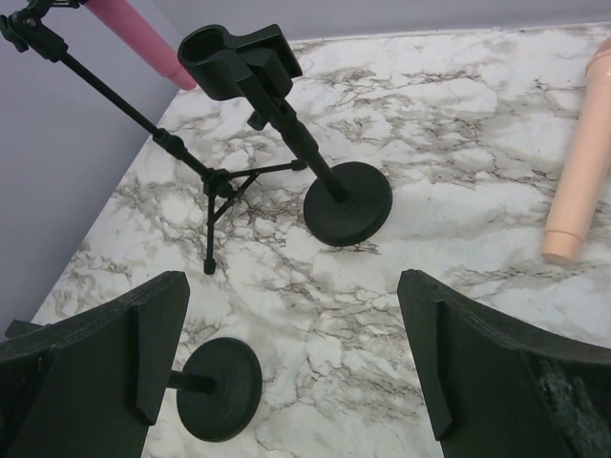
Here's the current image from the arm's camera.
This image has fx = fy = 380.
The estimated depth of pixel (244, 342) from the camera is 44 cm.
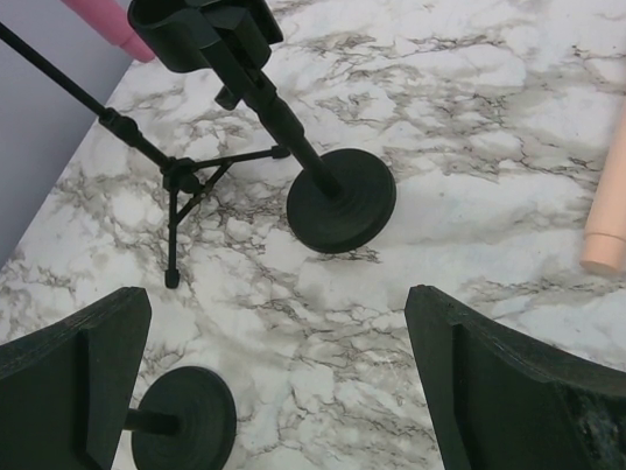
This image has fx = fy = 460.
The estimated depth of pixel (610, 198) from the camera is 32 cm.
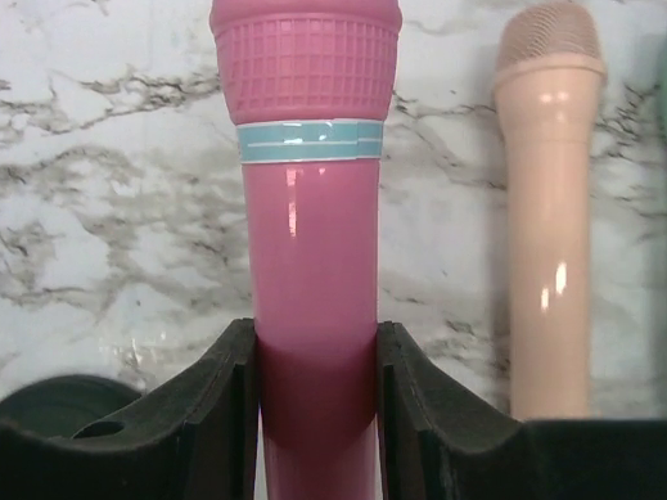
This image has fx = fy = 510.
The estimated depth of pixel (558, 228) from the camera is 21 cm.
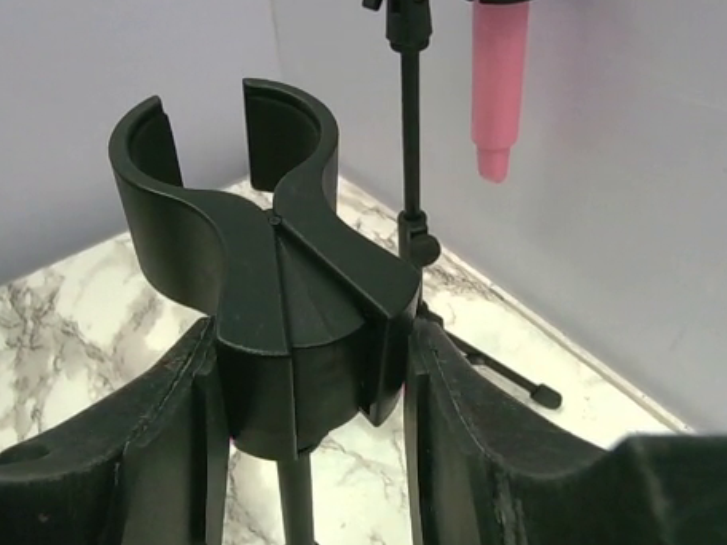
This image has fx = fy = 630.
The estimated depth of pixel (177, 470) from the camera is 9 cm.
